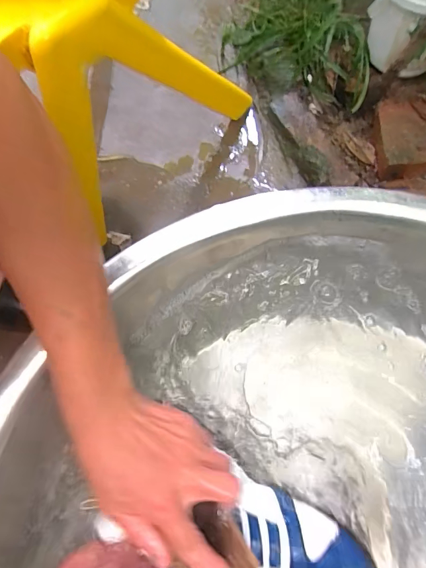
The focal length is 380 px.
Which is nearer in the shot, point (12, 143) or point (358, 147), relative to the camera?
point (12, 143)

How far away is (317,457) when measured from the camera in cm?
36.6

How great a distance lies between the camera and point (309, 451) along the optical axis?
0.366 m

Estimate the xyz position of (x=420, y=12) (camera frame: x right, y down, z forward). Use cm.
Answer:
(25.2, -32.9, 44.5)

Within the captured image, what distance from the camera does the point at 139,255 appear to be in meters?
0.352

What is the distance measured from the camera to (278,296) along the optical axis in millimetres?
405

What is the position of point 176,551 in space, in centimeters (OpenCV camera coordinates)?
(-2.6, 19.4, 27.5)

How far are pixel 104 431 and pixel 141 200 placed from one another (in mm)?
371

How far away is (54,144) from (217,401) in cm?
27.4

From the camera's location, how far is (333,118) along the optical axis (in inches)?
21.70

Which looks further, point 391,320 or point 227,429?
point 391,320

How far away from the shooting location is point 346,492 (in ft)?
1.180

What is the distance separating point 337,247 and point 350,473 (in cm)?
22.6

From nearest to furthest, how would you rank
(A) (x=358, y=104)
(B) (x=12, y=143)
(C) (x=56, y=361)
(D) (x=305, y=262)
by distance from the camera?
(B) (x=12, y=143) < (C) (x=56, y=361) < (D) (x=305, y=262) < (A) (x=358, y=104)

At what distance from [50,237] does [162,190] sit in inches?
14.02

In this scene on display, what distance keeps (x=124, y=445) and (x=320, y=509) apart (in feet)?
0.672

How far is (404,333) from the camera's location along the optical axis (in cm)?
40.5

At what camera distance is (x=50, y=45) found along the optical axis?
1.003 ft

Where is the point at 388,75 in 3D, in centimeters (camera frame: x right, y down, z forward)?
(23.4, -27.6, 49.0)

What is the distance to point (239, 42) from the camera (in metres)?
0.622

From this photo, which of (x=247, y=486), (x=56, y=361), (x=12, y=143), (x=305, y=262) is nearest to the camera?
(x=12, y=143)

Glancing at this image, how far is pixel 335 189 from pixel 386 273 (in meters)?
0.120

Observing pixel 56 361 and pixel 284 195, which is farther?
pixel 284 195
